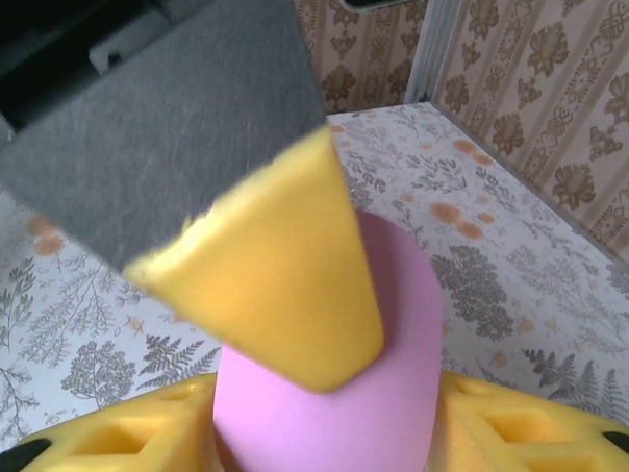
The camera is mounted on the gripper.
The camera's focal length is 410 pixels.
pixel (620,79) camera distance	0.491 m
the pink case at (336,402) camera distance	0.071 m
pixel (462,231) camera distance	0.521 m
